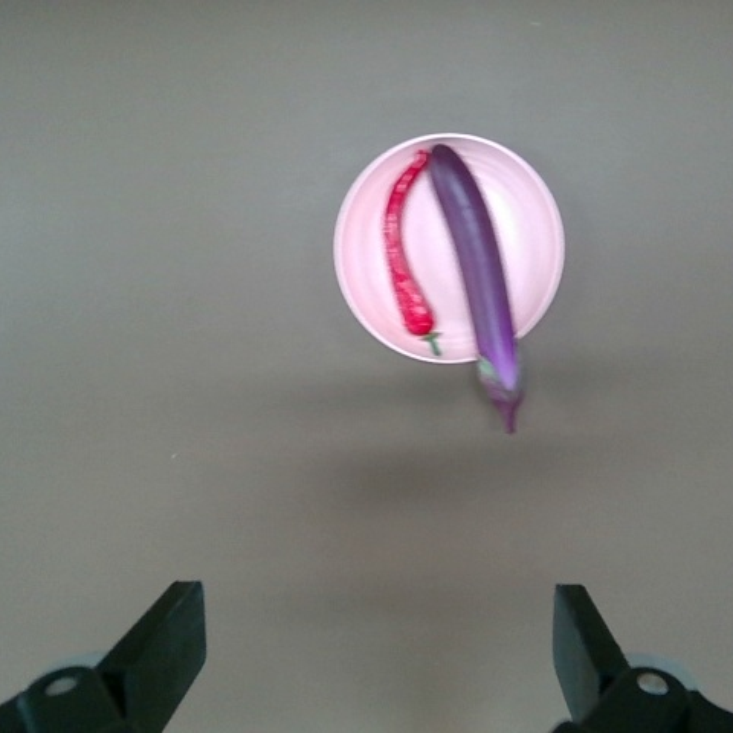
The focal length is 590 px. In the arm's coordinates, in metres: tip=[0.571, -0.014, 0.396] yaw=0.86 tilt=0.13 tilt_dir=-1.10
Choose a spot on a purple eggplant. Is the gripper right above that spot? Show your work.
Purple eggplant: pixel (455, 187)
Where the gripper would land: (428, 351)
Offset right in the picture ≈ 0.025 m
Offset up in the picture ≈ 0.141 m
Picture right, in the arm's axes = (cos(yaw), sin(yaw)) = (cos(0.86), sin(0.86)) = (0.652, 0.758)
Picture up, in the arm's axes = (-sin(yaw), cos(yaw)) = (-0.758, 0.652)
Move = offset right × picture right + offset up × picture up = 0.025 × (0.652, 0.758) + 0.141 × (-0.758, 0.652) = (-0.091, 0.111) m
Goal = tip + move = (0.571, -0.014) + (-0.091, 0.111) = (0.480, 0.097) m
Distance to move = √((-0.091)² + 0.111²) = 0.144 m
Lined up (within 0.02 m)? 0.144 ≥ 0.02, so no
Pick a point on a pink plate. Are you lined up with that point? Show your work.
Pink plate: pixel (521, 202)
Where the gripper would land: (428, 351)
Offset right in the picture ≈ 0.083 m
Offset up in the picture ≈ 0.130 m
Picture right, in the arm's axes = (cos(yaw), sin(yaw)) = (cos(0.86), sin(0.86)) = (0.652, 0.758)
Picture up, in the arm's axes = (-sin(yaw), cos(yaw)) = (-0.758, 0.652)
Move = offset right × picture right + offset up × picture up = 0.083 × (0.652, 0.758) + 0.130 × (-0.758, 0.652) = (-0.044, 0.148) m
Goal = tip + move = (0.571, -0.014) + (-0.044, 0.148) = (0.527, 0.134) m
Distance to move = √((-0.044)² + 0.148²) = 0.154 m
Lined up (within 0.02 m)? 0.154 ≥ 0.02, so no
